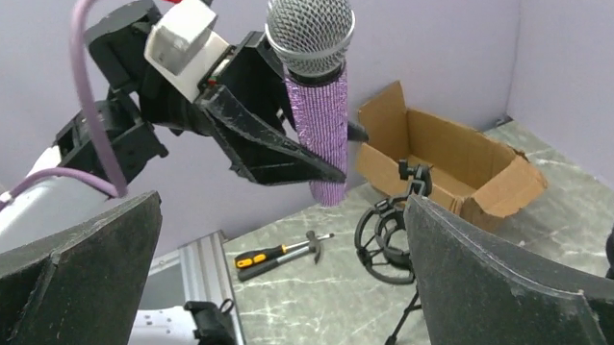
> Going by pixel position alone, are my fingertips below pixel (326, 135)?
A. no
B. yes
B.
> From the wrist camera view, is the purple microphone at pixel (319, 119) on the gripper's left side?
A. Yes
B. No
B.
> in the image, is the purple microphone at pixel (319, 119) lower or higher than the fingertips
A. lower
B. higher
B.
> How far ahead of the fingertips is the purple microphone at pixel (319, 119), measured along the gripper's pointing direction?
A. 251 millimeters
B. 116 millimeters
B.
